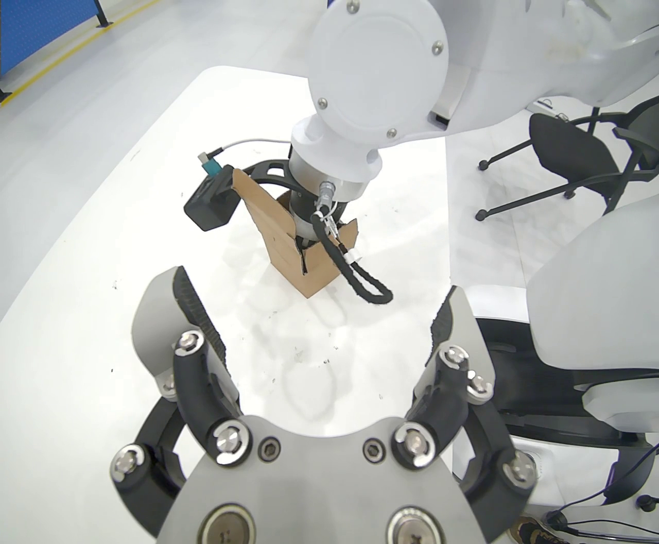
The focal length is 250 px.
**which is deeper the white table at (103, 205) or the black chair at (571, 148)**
The black chair, I'd say.

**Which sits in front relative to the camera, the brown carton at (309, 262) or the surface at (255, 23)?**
The brown carton at (309, 262).

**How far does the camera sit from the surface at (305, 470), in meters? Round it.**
It's 0.05 m away.

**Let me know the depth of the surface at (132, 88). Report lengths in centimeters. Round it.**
Roughly 171 cm from the viewpoint.

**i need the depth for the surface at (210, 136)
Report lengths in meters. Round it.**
About 0.47 m from the camera.

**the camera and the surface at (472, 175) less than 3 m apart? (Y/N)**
Y

